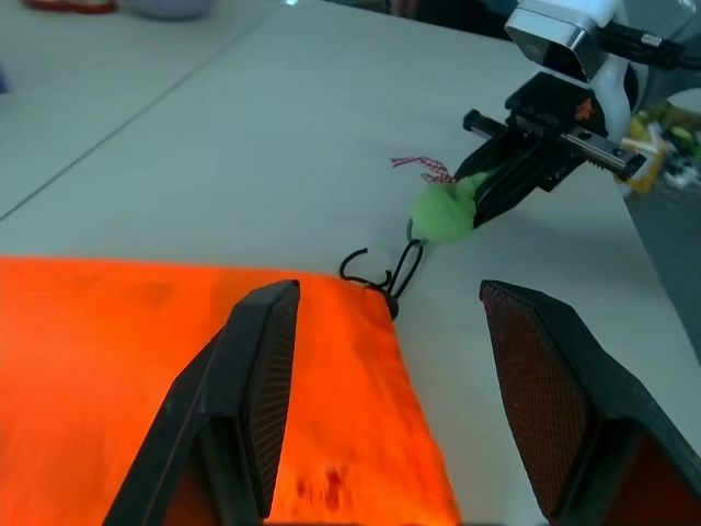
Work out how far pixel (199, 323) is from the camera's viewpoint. 6.9 in
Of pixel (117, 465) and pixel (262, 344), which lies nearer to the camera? pixel (262, 344)
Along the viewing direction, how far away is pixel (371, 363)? 6.9 in
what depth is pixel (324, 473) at 5.7 in
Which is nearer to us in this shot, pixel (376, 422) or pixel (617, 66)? pixel (376, 422)
